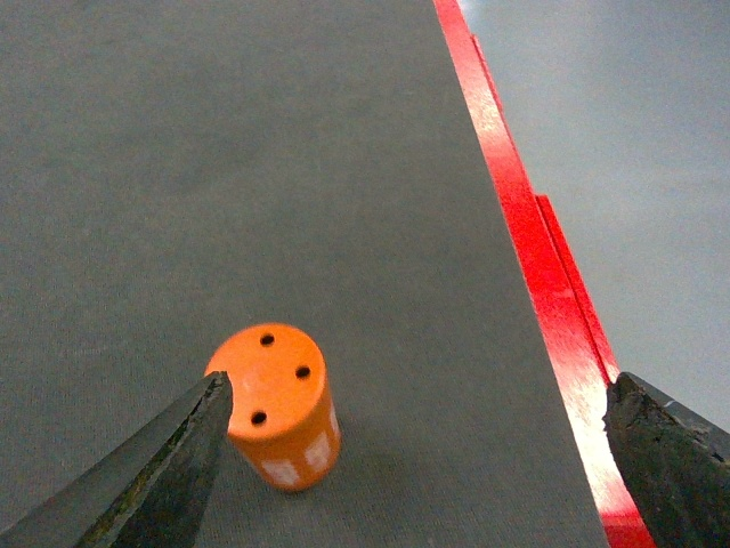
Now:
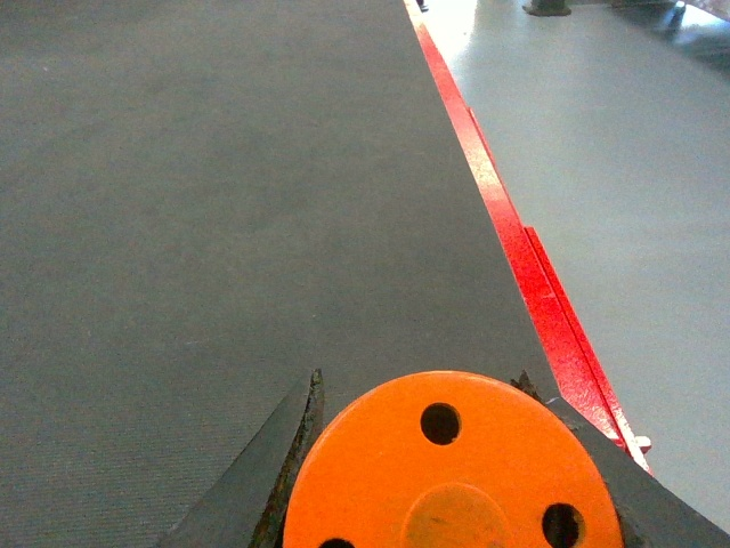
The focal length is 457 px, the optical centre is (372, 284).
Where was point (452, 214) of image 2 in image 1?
[443, 175]
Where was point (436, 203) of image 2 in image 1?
[423, 160]
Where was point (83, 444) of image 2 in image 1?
out of view
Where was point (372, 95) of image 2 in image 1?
[354, 16]
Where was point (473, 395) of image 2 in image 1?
moved
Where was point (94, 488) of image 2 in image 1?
out of view
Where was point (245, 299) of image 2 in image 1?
[161, 291]
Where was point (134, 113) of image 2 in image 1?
[53, 32]
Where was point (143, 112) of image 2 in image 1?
[65, 31]
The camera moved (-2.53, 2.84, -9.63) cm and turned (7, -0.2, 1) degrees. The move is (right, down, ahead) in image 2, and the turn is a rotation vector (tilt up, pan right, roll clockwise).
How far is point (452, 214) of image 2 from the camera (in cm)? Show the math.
Same point in image 1: (443, 175)
Lens distortion: small
Corrected for the turn = (443, 175) rotated by (-7, 0.2, -1) degrees = (442, 231)
Disparity in y = 231 − 214 = 17 px
Pixels from centre = 231 − 284 = -53 px
Depth = (focal length × move down − pixels from centre × move ahead) / disparity = (457 × 2.84 − (-53) × (-9.63)) / 17 = (1297.88 − 510.39) / 17 = 787.49 / 17 = 46.3 cm
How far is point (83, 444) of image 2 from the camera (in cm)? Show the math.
Same point in image 1: out of view, so can't triangulate
Depth by eye ≈ 28.8 cm
